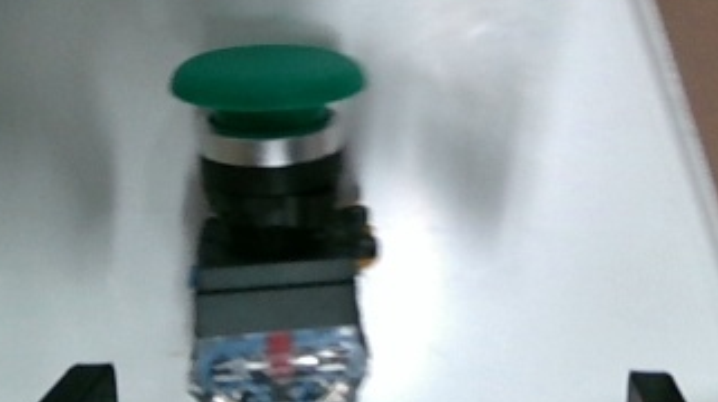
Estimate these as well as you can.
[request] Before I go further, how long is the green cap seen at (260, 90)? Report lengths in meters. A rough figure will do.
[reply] That's around 0.04 meters.
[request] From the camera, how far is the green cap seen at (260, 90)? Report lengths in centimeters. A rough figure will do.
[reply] Estimated at 19 centimeters.
